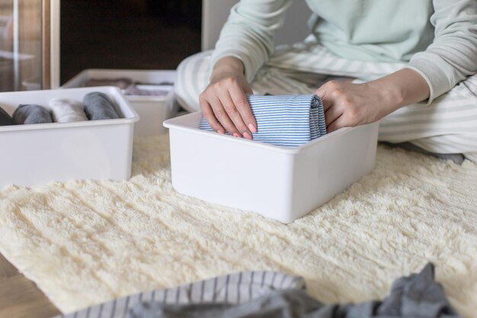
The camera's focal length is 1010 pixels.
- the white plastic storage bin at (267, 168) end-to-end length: 35cm
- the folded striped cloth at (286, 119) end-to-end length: 21cm
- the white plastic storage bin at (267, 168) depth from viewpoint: 169cm
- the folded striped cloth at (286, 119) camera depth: 173cm
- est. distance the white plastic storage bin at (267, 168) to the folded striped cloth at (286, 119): 10cm
